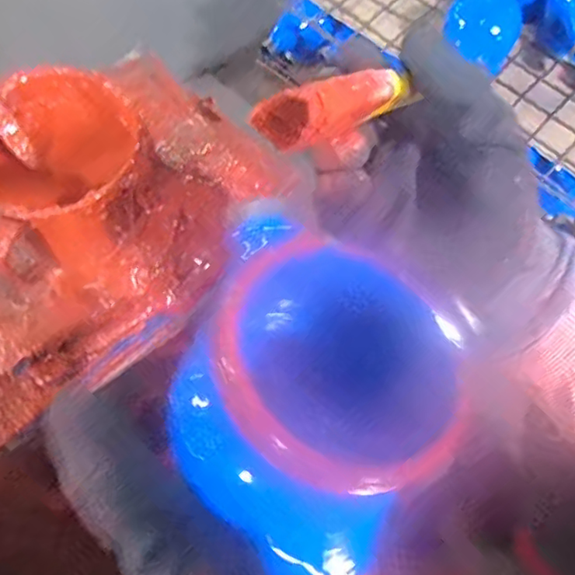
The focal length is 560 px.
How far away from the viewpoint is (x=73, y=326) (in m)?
0.468

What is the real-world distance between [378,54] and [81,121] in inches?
16.31

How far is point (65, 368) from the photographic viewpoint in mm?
469

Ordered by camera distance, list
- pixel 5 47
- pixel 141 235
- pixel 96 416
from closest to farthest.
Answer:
pixel 96 416 → pixel 141 235 → pixel 5 47

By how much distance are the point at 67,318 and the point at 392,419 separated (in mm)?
375

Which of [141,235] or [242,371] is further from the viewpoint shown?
[141,235]

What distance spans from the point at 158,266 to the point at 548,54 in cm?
57.5

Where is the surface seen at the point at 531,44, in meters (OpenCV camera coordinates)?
(0.311, -0.308, 0.748)

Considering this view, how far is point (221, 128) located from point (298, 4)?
278 mm

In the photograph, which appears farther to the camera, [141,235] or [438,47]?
[141,235]

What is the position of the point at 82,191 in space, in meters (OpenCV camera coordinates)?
(-0.164, -0.076, 0.459)

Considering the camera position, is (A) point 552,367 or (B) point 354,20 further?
(B) point 354,20

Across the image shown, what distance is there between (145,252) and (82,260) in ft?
0.166

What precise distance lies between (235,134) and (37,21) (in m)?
0.590

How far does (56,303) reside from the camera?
18.32 inches

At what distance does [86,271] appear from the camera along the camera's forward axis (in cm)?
46.6

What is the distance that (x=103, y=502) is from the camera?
0.170m

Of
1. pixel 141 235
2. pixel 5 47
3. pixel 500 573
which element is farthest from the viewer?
pixel 5 47

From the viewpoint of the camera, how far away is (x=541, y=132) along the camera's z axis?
673mm

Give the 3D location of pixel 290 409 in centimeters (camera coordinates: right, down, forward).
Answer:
(0.1, 3.3, 14.8)

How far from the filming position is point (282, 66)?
83.3cm

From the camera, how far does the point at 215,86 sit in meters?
0.958

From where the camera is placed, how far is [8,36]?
0.978m
